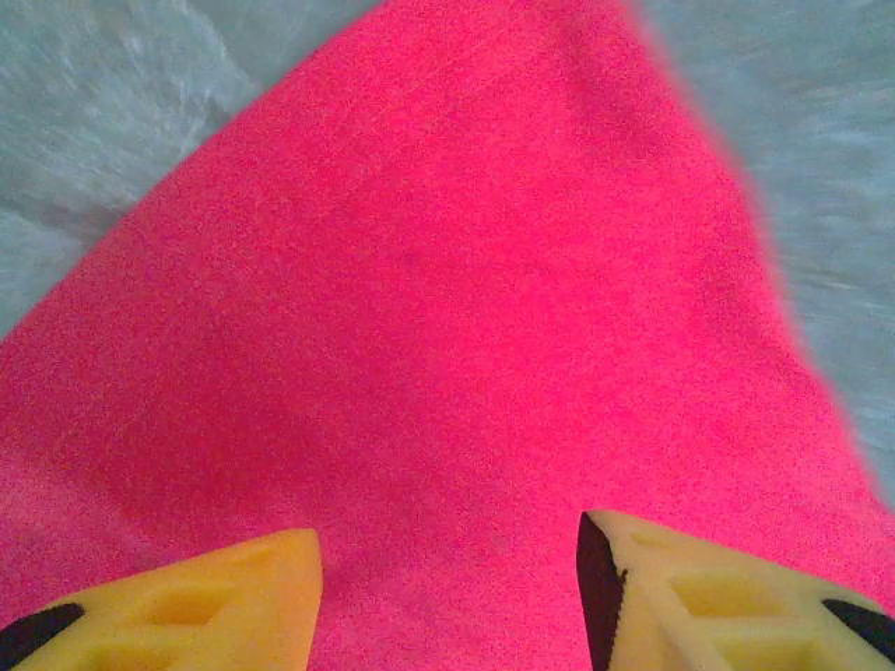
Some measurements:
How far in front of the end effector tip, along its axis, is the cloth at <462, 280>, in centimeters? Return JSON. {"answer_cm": 4.3}
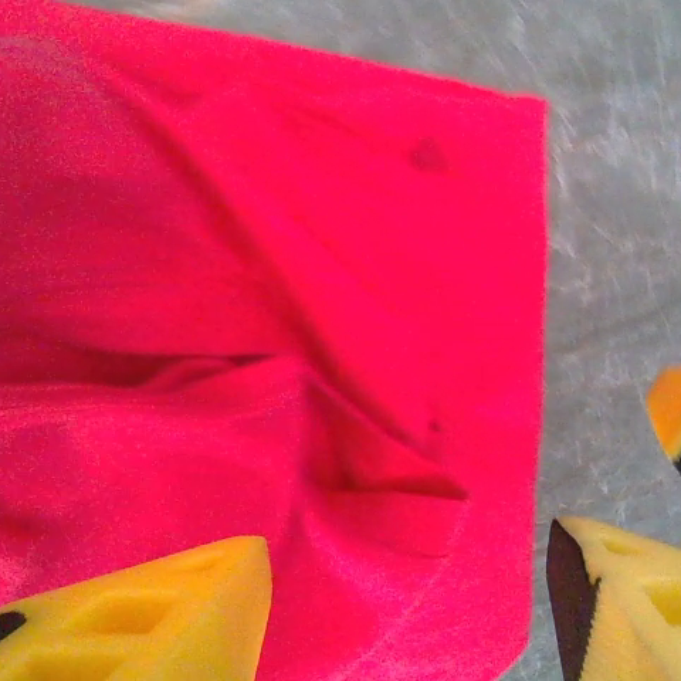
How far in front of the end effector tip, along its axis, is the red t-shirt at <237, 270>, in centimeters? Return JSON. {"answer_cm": 11.9}
